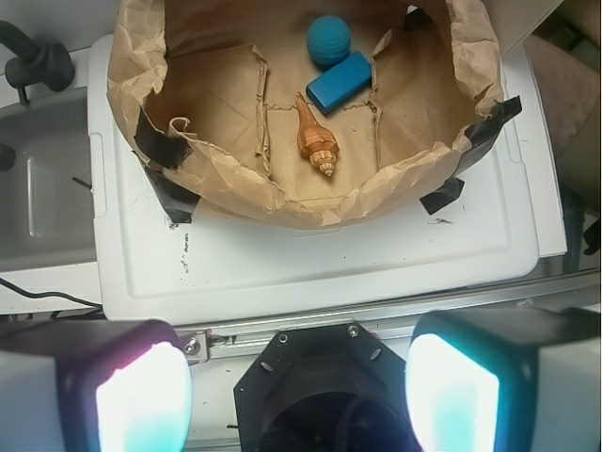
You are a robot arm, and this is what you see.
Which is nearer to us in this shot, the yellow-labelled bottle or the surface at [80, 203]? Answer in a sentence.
I'd need a view that shows the yellow-labelled bottle, and this one doesn't.

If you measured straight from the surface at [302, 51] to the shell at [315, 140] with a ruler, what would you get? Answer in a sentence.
It's about 102 mm.

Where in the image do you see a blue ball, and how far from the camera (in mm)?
[328, 40], 267 mm

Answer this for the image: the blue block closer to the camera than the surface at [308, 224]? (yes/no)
No

